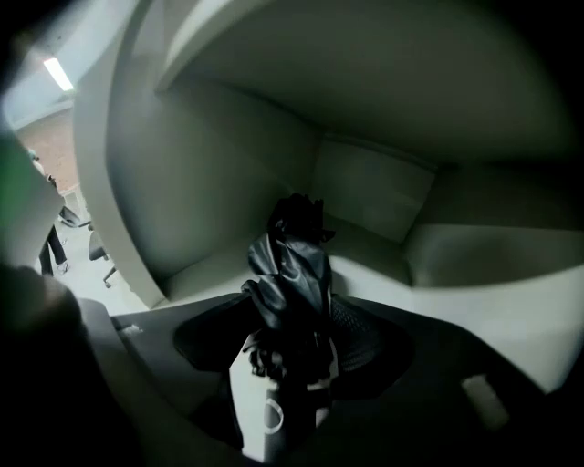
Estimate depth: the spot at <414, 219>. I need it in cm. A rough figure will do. 26 cm
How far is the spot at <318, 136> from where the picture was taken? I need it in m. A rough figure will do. 0.28 m
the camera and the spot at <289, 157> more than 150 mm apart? yes
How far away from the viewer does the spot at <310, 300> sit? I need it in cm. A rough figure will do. 9 cm
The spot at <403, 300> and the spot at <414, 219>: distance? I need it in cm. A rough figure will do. 21 cm
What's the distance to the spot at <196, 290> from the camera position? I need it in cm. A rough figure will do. 13 cm
